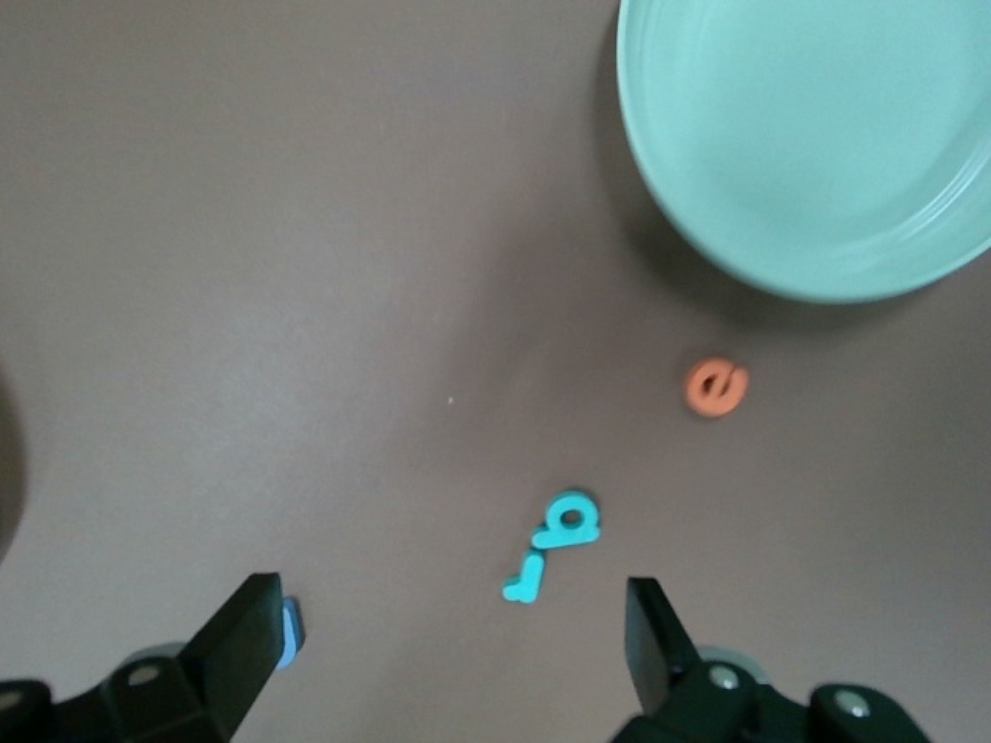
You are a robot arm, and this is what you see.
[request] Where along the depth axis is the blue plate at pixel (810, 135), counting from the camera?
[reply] The depth is 26.0 cm.
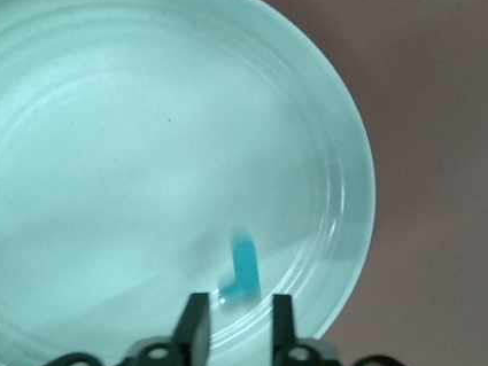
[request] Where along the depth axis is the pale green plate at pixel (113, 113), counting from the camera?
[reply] The depth is 17.5 cm.
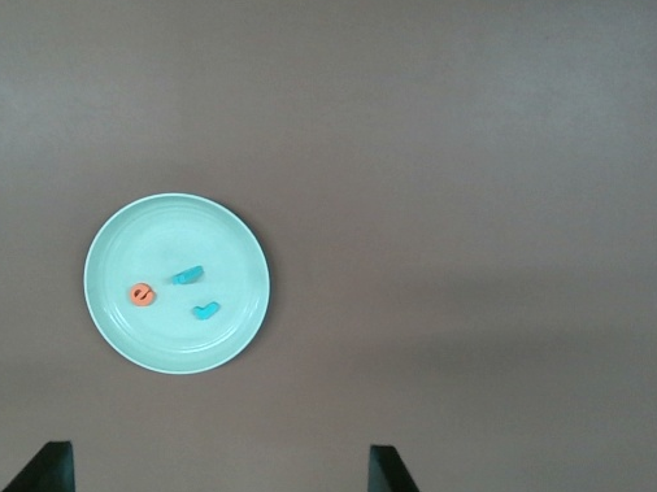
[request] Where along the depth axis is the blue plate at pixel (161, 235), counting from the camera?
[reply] The depth is 54.3 cm.
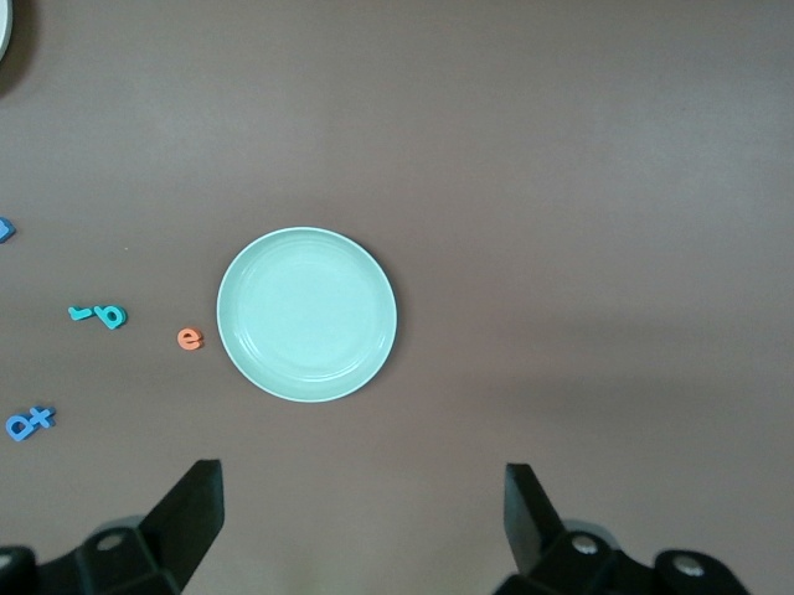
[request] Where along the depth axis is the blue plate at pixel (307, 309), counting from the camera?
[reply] The depth is 54.4 cm.
